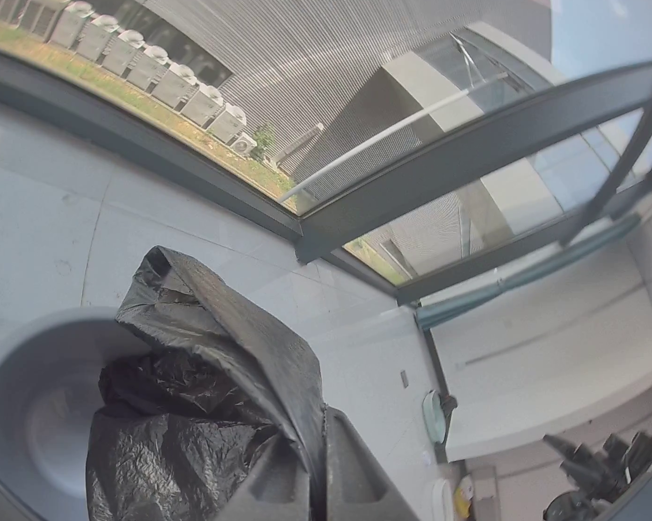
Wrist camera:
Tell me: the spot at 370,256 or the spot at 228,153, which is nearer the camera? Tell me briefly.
Pretty sure it's the spot at 228,153.
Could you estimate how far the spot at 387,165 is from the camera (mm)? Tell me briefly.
805 mm or so.
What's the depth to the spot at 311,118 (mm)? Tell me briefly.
About 601 mm.
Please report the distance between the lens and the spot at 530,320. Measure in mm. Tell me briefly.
It's roughly 2206 mm from the lens.
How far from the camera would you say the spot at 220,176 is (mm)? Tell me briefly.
It's about 625 mm away.
